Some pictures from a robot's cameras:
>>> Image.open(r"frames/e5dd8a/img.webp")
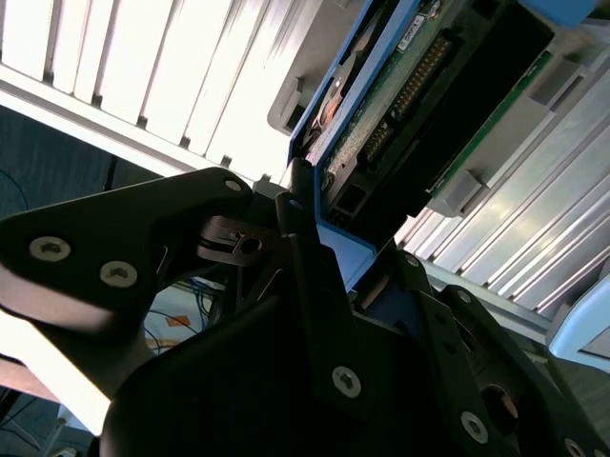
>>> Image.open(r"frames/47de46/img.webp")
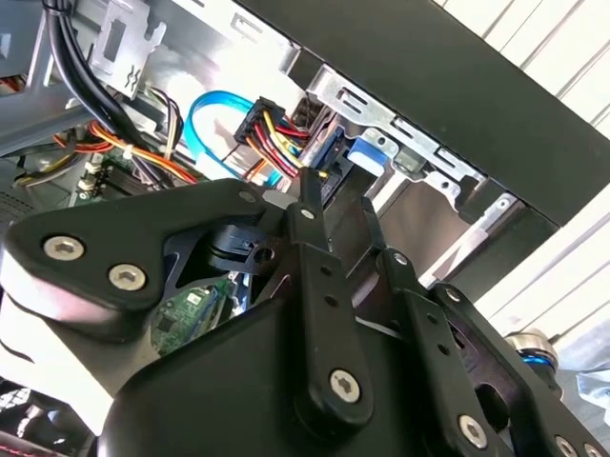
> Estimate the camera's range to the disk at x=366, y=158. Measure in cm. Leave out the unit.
16.2
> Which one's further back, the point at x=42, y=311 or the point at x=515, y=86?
point at x=515, y=86
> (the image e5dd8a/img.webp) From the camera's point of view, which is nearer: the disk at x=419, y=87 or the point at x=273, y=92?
disk at x=419, y=87
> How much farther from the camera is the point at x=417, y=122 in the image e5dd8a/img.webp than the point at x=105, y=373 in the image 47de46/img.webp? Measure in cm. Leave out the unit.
4.8
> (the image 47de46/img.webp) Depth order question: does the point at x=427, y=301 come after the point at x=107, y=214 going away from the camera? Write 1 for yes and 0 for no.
1
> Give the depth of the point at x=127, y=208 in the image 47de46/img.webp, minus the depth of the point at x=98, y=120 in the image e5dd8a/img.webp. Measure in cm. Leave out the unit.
-24.4
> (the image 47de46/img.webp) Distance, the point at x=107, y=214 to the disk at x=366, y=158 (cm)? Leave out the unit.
11.0
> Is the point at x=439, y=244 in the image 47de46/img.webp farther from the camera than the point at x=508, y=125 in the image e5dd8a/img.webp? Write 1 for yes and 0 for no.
0
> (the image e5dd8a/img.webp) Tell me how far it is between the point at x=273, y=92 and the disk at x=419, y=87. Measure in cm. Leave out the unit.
22.7
